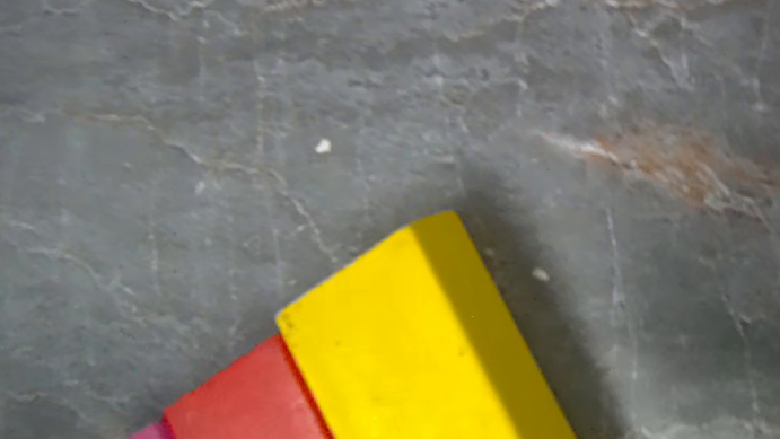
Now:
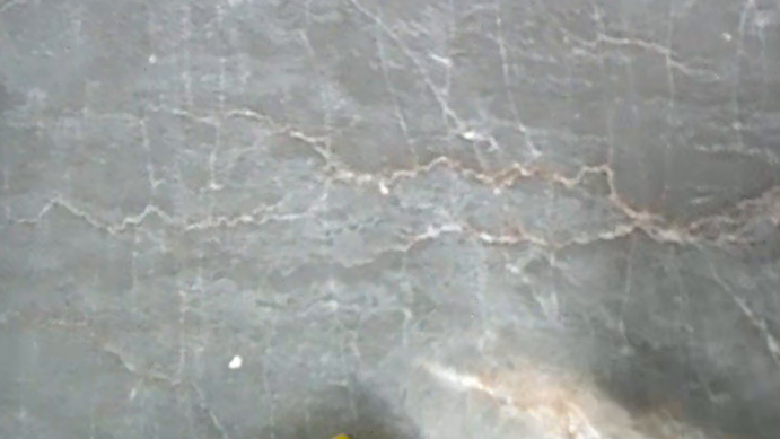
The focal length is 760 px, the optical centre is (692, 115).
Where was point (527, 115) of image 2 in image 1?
out of view
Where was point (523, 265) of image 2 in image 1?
[651, 29]
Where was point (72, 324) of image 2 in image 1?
[126, 118]
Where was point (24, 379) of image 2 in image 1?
[66, 180]
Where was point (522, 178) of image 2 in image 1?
out of view
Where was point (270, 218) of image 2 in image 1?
out of view
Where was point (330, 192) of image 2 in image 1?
out of view
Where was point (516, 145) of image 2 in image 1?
out of view
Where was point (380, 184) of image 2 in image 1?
out of view
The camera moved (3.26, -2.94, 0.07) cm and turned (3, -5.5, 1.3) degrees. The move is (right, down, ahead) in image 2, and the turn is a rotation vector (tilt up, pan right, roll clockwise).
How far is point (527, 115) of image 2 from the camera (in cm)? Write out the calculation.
Match in image 1: out of view, so can't triangulate
Estimated depth: about 12.4 cm
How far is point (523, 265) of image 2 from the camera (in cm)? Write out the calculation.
Match in image 1: (651, 29)
Lens distortion: small, but non-square pixels can throw off triangulation
Estimated depth: about 12.4 cm
